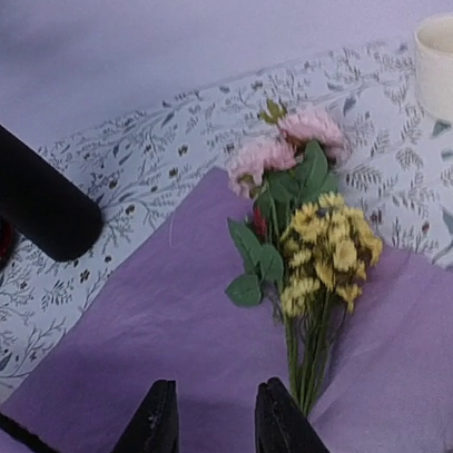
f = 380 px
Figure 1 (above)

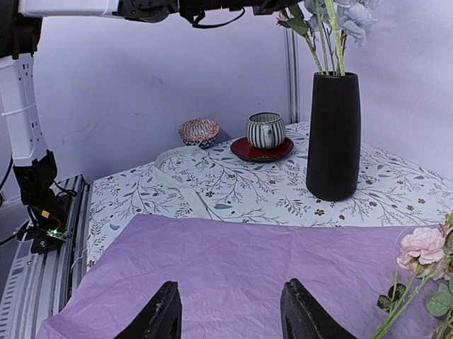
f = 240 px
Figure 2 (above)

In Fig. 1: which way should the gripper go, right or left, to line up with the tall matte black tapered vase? left
